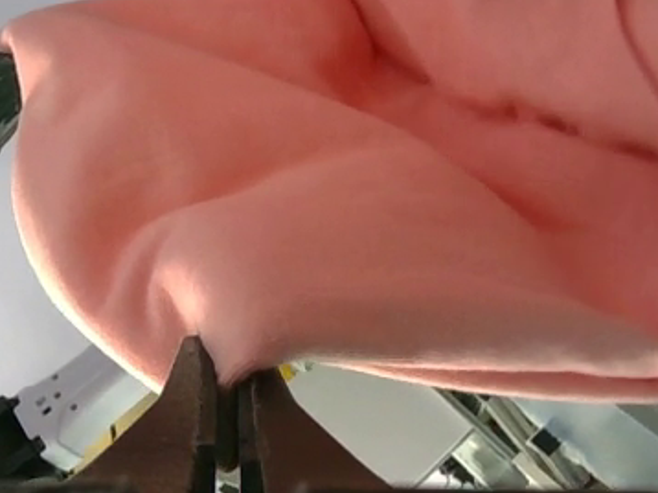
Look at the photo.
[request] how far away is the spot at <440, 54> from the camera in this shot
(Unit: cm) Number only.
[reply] 21.2
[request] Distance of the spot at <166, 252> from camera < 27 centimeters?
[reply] yes
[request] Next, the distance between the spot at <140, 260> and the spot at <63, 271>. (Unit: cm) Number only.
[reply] 2.8
